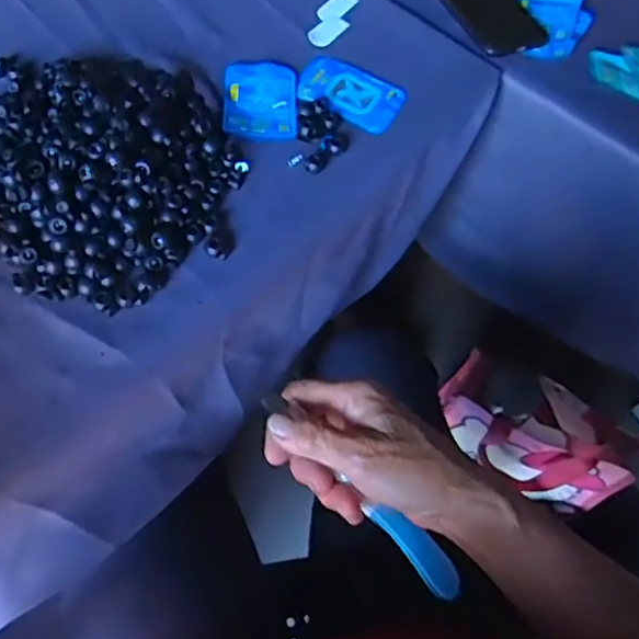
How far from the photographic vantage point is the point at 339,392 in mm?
374

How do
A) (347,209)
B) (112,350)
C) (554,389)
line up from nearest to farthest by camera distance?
1. (112,350)
2. (347,209)
3. (554,389)

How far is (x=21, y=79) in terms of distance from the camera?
541 mm

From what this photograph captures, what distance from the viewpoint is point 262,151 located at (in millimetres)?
544

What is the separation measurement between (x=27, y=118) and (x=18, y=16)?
7.03 inches

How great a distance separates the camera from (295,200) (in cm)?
53.9

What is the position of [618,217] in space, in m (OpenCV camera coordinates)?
(0.284, -0.101, 0.659)

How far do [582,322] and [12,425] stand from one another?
2.121ft

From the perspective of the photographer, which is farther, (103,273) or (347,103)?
(347,103)

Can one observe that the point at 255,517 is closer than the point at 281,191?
No

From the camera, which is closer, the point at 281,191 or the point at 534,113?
the point at 281,191

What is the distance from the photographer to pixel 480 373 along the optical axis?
0.91 metres

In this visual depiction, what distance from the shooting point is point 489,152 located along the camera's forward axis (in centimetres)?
72.0

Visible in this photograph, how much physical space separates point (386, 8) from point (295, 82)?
0.483 ft

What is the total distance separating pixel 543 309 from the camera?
83.8 centimetres

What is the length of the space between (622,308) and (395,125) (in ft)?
1.12

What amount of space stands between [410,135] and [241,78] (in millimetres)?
164

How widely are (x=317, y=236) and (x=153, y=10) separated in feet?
0.96

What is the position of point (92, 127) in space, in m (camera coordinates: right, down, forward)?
(-0.177, -0.150, 0.483)

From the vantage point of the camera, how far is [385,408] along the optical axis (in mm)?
367

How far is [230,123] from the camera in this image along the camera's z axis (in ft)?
1.82

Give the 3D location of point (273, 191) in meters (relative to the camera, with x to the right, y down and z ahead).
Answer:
(-0.039, -0.107, 0.531)

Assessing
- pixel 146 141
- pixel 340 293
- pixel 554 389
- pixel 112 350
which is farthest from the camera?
pixel 554 389
